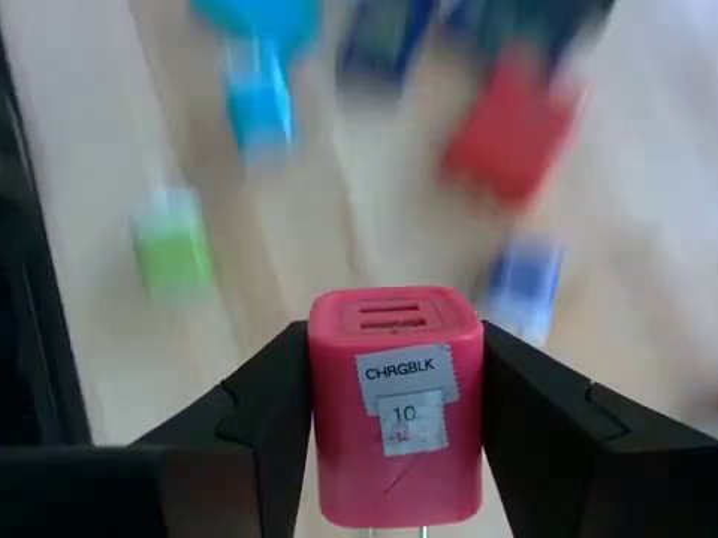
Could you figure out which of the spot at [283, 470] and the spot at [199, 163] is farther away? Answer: The spot at [199, 163].
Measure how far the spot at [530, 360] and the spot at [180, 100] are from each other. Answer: 21.4 cm.
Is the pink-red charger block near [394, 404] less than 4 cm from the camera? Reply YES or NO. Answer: NO.
